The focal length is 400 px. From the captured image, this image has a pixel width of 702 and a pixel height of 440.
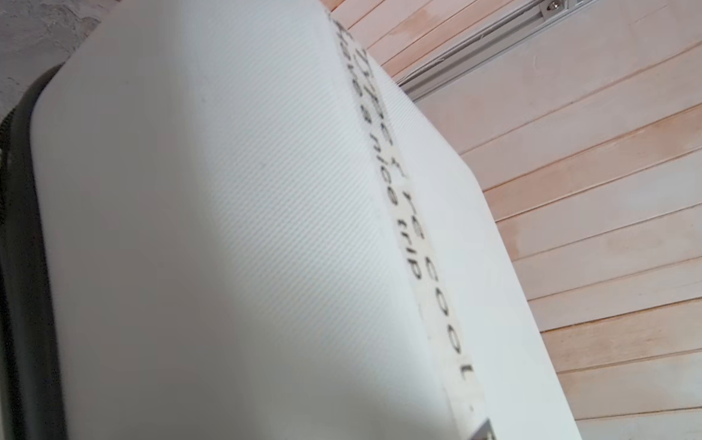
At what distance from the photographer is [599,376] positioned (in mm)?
677

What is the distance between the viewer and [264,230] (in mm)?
84

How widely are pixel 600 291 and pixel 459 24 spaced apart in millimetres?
449

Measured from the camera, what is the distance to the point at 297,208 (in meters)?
0.09

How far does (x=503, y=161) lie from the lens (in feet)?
2.42

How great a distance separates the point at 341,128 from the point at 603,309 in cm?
70.8

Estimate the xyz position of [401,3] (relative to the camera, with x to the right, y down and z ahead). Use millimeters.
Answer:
(61, -267, 578)

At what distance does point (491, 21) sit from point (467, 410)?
0.72 meters

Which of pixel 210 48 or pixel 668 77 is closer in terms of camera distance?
pixel 210 48

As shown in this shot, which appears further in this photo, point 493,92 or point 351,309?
point 493,92

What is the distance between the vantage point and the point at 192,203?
84 millimetres

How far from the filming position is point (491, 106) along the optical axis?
744 mm

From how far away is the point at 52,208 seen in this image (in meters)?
0.10

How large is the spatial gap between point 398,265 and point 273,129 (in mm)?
43

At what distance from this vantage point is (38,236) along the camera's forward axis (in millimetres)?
102

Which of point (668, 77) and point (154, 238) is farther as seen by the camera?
point (668, 77)

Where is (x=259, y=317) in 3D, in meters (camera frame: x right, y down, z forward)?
(-0.018, 0.018, 0.077)

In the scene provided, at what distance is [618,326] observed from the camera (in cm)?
66.9

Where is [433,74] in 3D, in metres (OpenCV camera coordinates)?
(0.138, -0.235, 0.759)

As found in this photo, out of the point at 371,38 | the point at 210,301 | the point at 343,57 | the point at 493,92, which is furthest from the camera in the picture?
the point at 493,92

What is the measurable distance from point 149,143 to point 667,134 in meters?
0.75

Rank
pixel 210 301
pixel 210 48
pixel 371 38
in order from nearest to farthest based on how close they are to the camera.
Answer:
pixel 210 301 → pixel 210 48 → pixel 371 38

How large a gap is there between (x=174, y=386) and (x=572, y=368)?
756 mm
